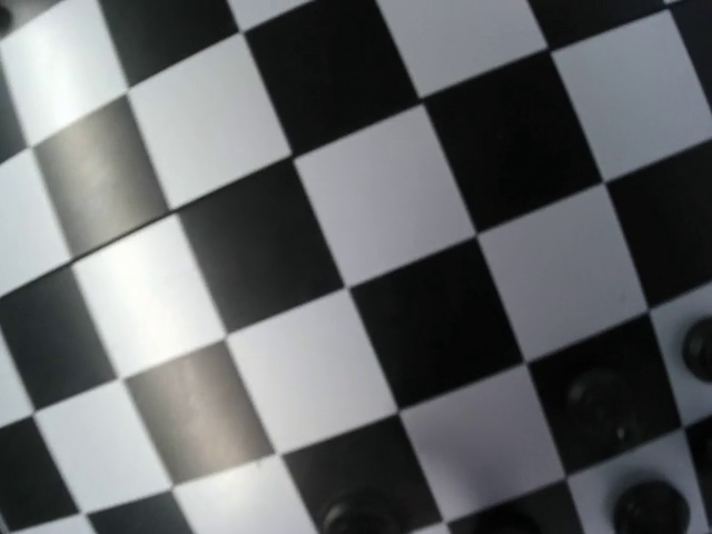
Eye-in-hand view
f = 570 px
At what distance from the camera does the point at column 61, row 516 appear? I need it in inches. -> 5.7 in
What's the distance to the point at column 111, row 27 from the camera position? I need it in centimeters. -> 12.9 cm
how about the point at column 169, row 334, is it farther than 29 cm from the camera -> no
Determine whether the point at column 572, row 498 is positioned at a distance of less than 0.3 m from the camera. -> yes
